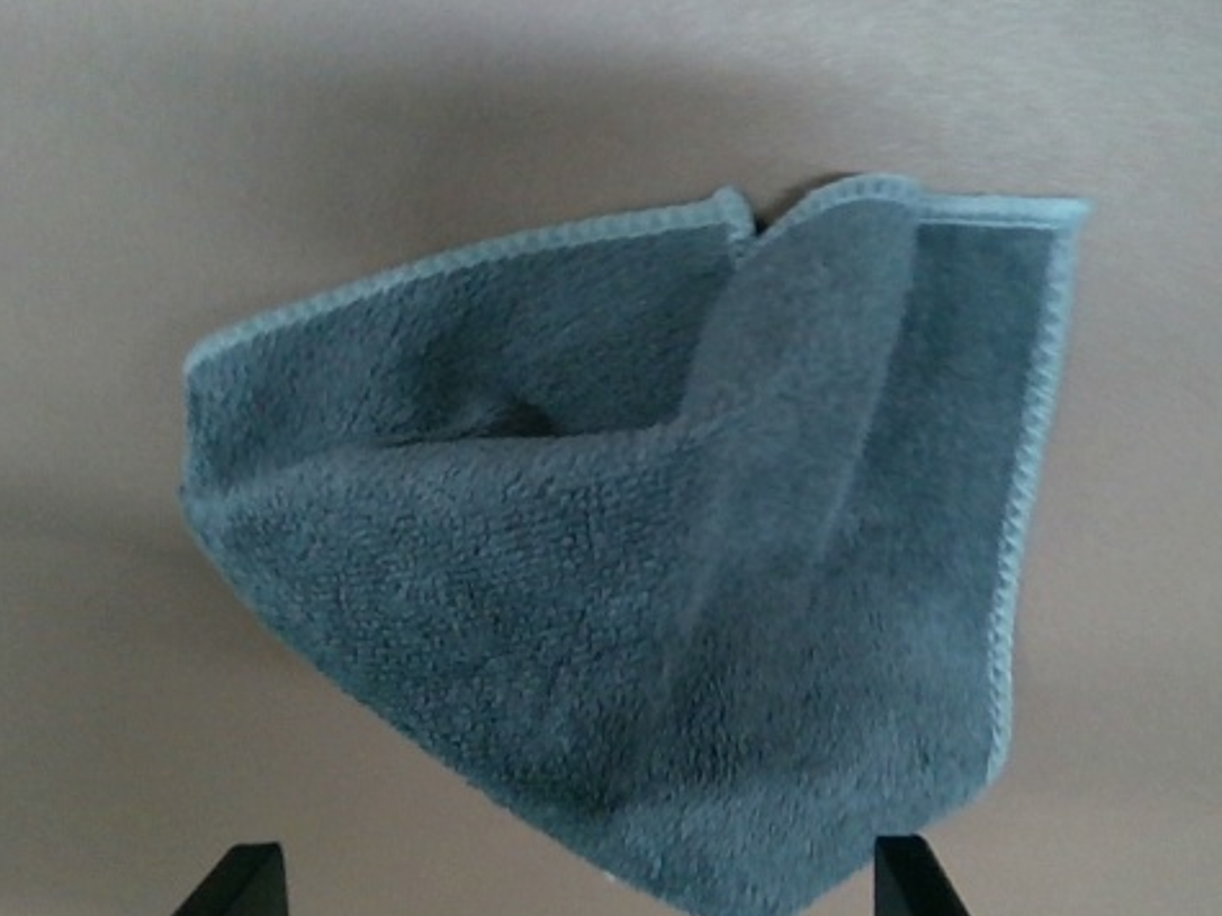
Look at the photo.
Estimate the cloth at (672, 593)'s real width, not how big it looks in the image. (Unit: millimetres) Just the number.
121
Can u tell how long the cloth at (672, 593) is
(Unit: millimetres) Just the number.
176
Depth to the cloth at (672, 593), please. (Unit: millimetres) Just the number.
176
